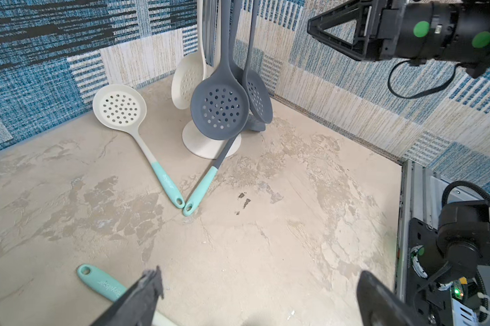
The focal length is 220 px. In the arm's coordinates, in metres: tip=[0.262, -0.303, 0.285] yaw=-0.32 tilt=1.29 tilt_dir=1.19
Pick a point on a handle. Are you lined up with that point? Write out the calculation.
Handle: at (93, 276)
Going straight down, the gripper lands: below the image
Offset right in the image ~ -0.181 m
Offset up in the image ~ 0.078 m
Image right, in the arm's axes = (cos(yaw), sin(yaw)) = (cos(-0.32), sin(-0.32)) = (0.949, -0.315)
Image up, in the arm's axes = (-sin(yaw), cos(yaw)) = (0.315, 0.949)
Move = offset right * image right + offset up * image up = -0.181 * (0.949, -0.315) + 0.078 * (0.315, 0.949) = (-0.147, 0.131) m
Target = tip + move = (0.262, -0.303) + (-0.147, 0.131) = (0.115, -0.172) m
Length of the move = sqrt((-0.147)**2 + 0.131**2) = 0.197 m
Lined up (within 0.02 m)? 0.197 >= 0.02, so no
